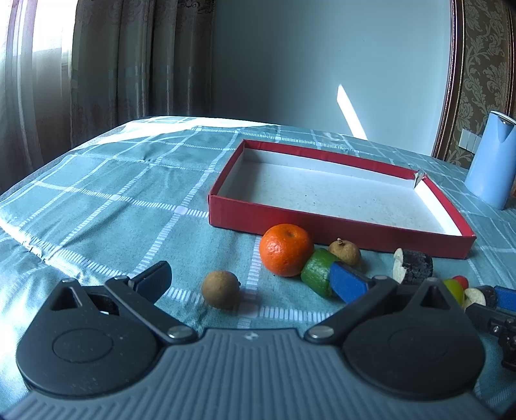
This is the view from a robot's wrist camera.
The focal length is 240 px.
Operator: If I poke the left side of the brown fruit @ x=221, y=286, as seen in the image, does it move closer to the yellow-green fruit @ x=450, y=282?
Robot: Yes.
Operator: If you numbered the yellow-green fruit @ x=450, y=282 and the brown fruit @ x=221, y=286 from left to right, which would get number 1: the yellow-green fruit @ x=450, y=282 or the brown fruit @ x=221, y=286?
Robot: The brown fruit.
